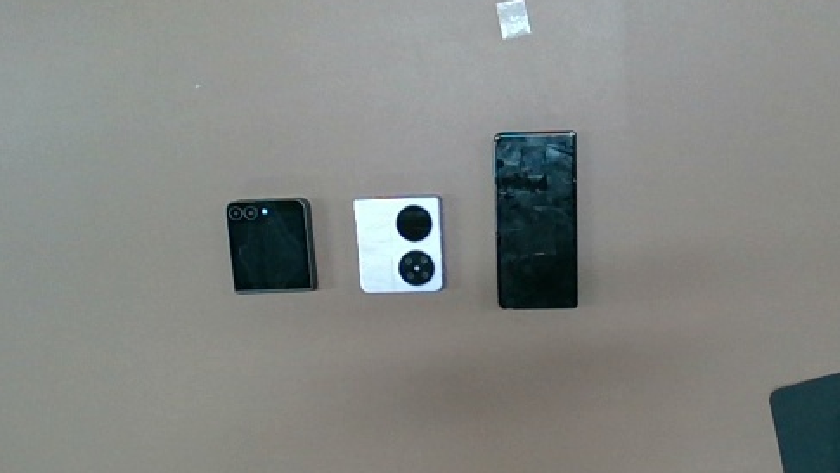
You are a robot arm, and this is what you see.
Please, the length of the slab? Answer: About 15.4 cm.
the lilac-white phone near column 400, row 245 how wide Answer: About 7.6 cm.
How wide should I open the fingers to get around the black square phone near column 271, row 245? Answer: About 7.3 cm.
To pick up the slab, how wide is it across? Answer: About 7.0 cm.
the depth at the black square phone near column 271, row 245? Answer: About 59.6 cm.
